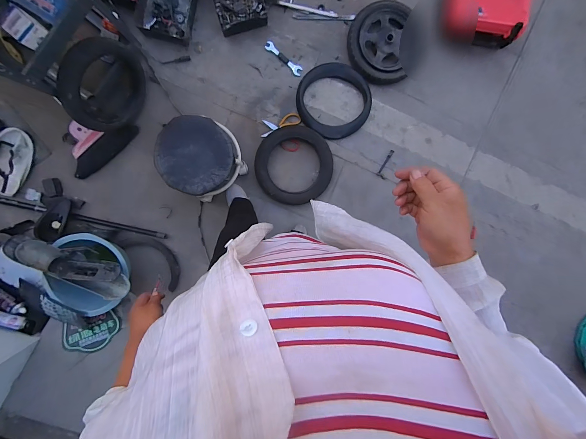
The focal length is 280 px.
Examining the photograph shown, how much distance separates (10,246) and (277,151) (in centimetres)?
112.7

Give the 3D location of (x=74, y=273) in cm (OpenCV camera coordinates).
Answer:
(-94.1, 23.1, 119.8)

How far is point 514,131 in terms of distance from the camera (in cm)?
151.0

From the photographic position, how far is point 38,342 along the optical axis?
128.2cm

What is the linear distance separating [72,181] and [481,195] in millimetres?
2030

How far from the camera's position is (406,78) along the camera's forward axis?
1362 millimetres

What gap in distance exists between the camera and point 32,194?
1.286 meters

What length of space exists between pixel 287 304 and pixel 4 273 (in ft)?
5.510

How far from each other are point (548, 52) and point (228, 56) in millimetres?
1617

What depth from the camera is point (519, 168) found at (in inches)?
56.98

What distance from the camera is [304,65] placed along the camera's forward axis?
1.338 metres

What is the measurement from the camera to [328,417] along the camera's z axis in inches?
6.56

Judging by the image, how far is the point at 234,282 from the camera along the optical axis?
0.748ft

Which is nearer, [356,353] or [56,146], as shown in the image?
[356,353]

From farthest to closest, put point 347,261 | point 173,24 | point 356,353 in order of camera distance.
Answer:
point 173,24, point 347,261, point 356,353

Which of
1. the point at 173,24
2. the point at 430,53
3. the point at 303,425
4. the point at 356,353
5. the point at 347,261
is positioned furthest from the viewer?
the point at 430,53

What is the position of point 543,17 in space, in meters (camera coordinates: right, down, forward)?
(1.264, -1.021, 1.405)

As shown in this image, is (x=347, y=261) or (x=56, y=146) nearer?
(x=347, y=261)

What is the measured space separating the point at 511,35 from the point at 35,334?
8.451 feet

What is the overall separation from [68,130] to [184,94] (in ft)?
1.787

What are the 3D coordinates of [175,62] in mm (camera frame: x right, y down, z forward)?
(-547, -727, 1293)

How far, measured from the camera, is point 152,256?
1372mm

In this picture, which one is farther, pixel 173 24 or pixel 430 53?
pixel 430 53
